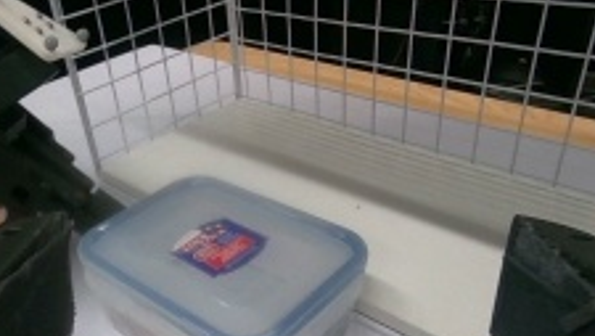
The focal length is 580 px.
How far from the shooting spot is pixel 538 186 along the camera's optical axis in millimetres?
370

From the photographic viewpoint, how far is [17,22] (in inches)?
10.18

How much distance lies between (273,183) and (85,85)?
0.324m

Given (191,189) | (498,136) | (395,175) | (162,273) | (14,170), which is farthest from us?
(498,136)

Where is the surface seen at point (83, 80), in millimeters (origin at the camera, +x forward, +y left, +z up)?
(626, 238, 97)

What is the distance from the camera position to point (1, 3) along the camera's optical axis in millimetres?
259

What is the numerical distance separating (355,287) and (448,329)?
50 mm

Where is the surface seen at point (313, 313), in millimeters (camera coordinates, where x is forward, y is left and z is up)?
(227, -6, -58)

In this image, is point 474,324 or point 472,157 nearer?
point 474,324

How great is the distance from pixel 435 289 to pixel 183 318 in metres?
0.131

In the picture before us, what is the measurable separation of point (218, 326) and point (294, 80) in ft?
1.157

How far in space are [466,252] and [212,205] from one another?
13.7 cm

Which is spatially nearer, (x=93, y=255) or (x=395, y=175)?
(x=93, y=255)

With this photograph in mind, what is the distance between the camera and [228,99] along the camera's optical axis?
0.512 metres

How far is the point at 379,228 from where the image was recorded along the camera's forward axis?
0.336 metres

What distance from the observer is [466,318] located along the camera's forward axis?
0.272m

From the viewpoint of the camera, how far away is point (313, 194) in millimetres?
370

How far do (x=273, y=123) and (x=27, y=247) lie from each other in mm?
389

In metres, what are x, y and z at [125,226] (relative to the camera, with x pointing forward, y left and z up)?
(0.280, 0.087, -0.029)

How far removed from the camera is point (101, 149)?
468mm

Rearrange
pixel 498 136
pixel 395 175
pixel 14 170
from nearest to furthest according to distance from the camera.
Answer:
pixel 14 170 < pixel 395 175 < pixel 498 136

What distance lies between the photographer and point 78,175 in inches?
12.26

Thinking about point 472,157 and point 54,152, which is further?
point 472,157
